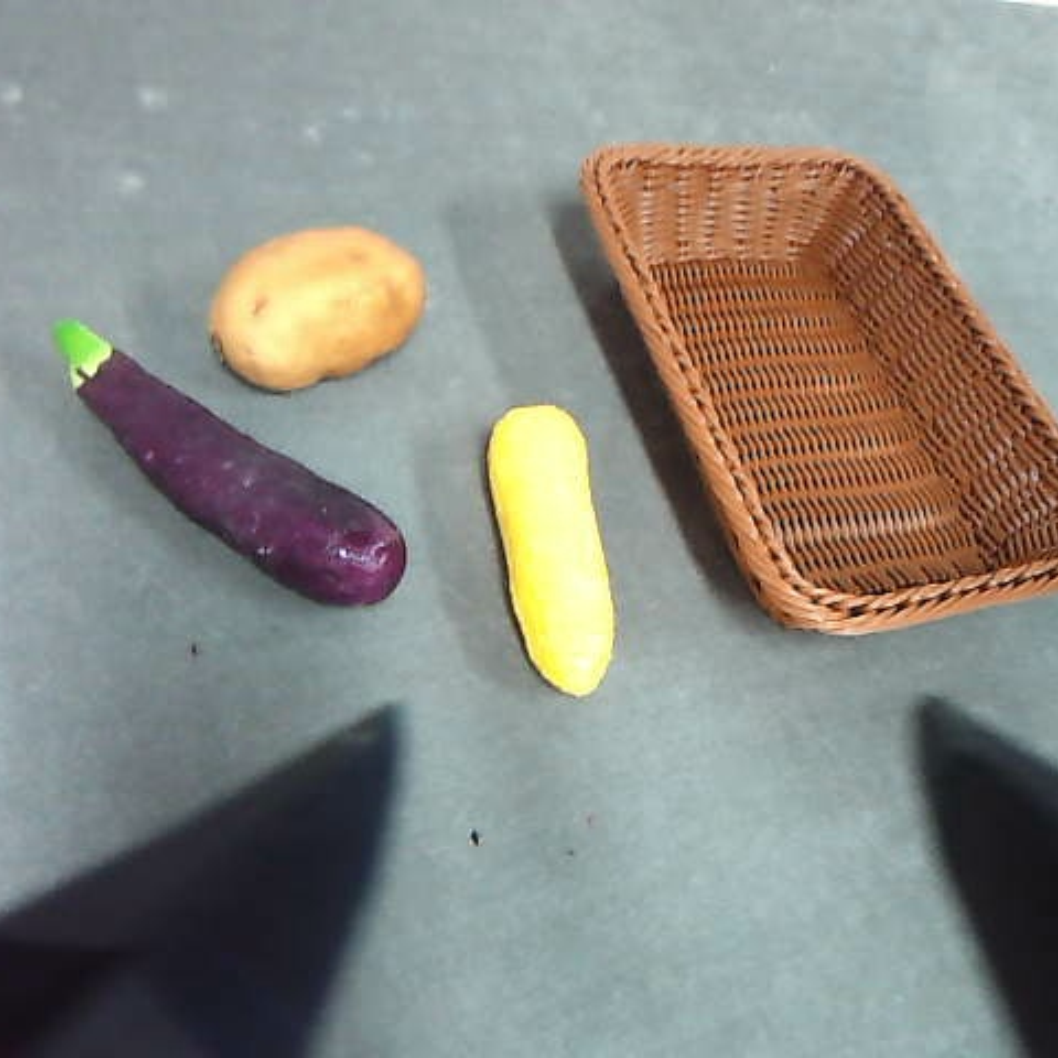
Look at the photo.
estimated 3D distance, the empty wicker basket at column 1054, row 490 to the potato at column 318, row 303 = 0.342 m
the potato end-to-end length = 0.094 m
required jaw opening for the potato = 0.061 m
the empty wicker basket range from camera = 0.475 m
